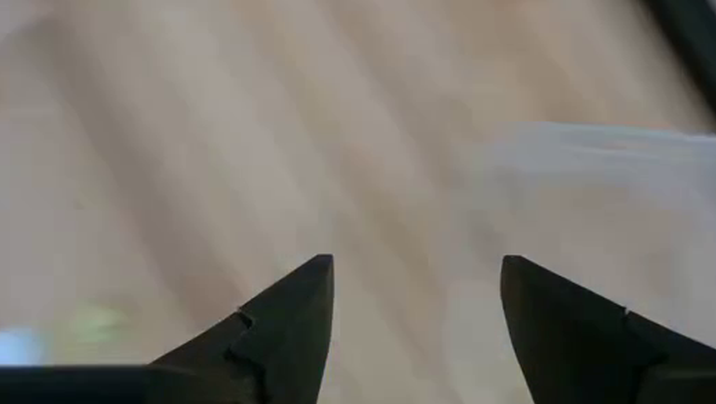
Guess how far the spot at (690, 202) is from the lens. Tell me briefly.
That's 22.1 centimetres.
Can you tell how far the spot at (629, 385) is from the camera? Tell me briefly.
6.0 centimetres or so.
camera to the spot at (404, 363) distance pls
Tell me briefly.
Approximately 23.0 centimetres.
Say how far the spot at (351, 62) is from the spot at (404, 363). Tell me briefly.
My estimate is 15.7 centimetres.
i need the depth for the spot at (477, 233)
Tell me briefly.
22.7 centimetres, roughly.
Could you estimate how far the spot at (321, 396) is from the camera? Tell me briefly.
23.2 centimetres from the camera.
